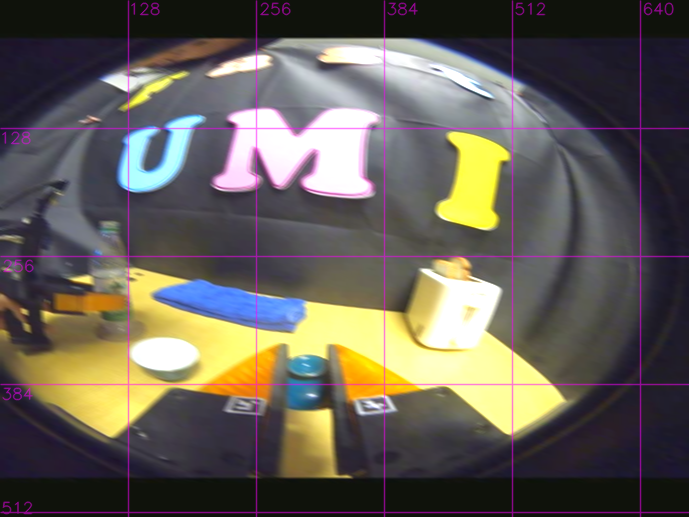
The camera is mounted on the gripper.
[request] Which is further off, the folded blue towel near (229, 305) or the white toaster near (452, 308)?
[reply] the folded blue towel
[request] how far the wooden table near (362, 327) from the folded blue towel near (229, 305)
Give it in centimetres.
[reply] roughly 30.3 cm
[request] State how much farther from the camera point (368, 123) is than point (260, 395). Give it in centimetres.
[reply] roughly 44.3 cm
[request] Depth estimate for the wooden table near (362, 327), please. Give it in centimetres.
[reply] roughly 48.4 cm
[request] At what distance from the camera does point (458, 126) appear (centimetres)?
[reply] roughly 50.7 cm
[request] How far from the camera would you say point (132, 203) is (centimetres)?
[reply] roughly 49.5 cm
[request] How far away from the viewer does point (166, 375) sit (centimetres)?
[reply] roughly 17.0 cm
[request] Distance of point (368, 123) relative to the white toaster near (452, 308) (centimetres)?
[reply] roughly 53.8 cm
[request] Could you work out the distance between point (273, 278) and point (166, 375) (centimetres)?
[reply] roughly 43.0 cm
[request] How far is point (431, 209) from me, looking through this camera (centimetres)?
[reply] roughly 54.4 cm
